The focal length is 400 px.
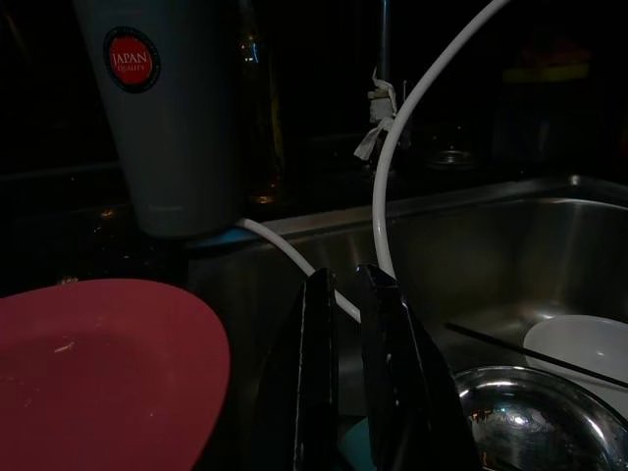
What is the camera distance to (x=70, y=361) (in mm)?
224

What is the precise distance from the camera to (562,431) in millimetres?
340

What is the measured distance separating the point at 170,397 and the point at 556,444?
1.070ft

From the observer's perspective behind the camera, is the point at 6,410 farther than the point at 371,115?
No

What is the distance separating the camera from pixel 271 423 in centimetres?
6.4

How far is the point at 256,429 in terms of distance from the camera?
0.211 feet

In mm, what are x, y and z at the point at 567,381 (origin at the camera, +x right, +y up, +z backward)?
(223, -134, -361)

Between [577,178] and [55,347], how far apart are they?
600mm

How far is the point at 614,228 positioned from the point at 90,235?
23.04 inches

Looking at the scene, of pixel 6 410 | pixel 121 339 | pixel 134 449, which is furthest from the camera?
pixel 121 339

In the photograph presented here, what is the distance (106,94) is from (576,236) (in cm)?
54.1

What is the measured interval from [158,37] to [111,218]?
21.9 centimetres

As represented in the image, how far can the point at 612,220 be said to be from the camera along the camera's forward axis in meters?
0.476

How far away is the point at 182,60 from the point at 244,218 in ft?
0.533

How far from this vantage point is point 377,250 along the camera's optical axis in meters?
0.329

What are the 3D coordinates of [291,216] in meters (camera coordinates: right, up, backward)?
(-0.031, 0.018, -0.444)

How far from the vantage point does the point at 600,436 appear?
0.325 metres

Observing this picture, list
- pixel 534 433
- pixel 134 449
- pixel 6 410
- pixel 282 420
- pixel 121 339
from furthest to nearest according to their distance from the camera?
pixel 534 433
pixel 121 339
pixel 6 410
pixel 134 449
pixel 282 420

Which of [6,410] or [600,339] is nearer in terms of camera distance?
[6,410]

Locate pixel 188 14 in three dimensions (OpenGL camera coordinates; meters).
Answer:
(-0.102, 0.170, -0.310)

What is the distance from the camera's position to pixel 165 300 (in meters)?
0.246

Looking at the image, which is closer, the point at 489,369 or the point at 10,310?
the point at 10,310

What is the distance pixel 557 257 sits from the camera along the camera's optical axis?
0.513 metres
